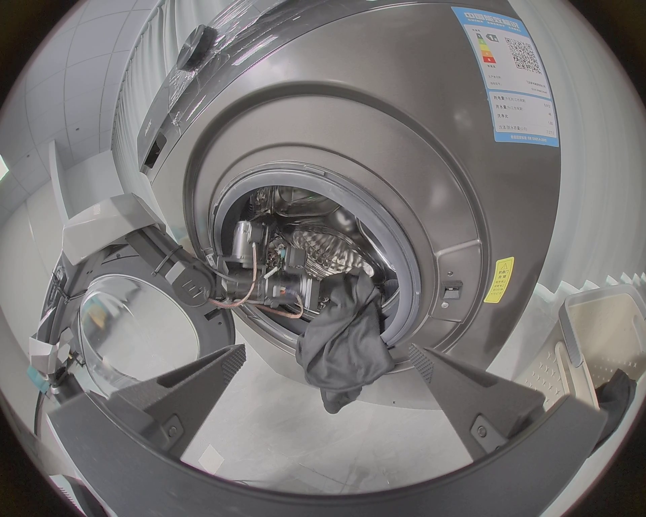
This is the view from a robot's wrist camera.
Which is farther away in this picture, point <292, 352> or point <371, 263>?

Probably point <371, 263>.

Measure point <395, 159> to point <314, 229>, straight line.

About 413 millimetres, straight-line.

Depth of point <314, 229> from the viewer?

The depth is 520 millimetres.

